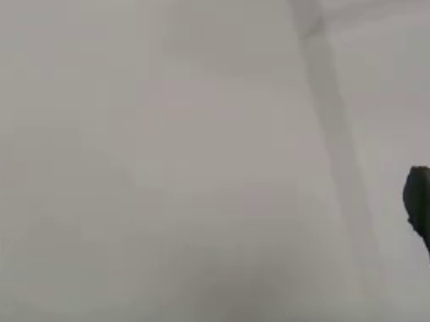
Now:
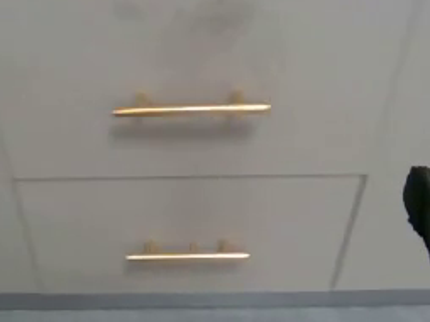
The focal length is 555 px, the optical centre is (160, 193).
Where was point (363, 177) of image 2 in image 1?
out of view
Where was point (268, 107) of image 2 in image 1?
out of view
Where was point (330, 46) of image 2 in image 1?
out of view
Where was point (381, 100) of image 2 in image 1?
out of view
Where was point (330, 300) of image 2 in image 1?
out of view
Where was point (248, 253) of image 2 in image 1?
out of view
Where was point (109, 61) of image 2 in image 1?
out of view
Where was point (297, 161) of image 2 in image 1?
out of view
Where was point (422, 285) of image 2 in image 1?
out of view
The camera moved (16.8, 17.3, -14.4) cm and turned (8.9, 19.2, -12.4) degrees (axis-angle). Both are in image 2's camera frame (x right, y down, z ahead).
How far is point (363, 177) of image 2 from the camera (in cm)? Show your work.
In image 1: out of view, so can't triangulate
Depth ≈ 61.9 cm
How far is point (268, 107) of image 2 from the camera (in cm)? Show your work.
In image 1: out of view, so can't triangulate
Depth ≈ 52.8 cm
